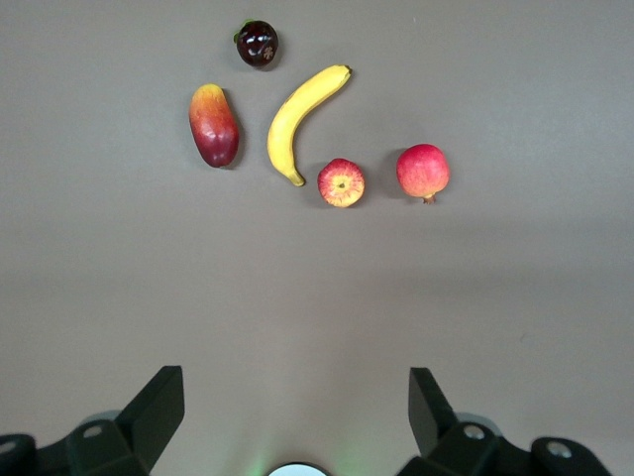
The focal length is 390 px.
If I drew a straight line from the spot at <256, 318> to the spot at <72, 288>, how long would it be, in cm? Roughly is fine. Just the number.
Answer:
33
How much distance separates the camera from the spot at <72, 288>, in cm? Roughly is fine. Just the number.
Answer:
67
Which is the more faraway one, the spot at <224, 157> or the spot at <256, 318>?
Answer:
spot at <256, 318>
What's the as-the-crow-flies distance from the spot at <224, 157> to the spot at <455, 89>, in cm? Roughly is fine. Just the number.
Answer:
37
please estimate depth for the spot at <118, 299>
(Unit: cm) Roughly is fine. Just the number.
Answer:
67
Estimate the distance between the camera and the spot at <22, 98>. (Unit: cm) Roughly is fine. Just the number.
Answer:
61
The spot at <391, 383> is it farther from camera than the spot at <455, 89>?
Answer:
yes
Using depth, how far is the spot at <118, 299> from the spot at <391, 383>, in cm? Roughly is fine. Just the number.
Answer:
50
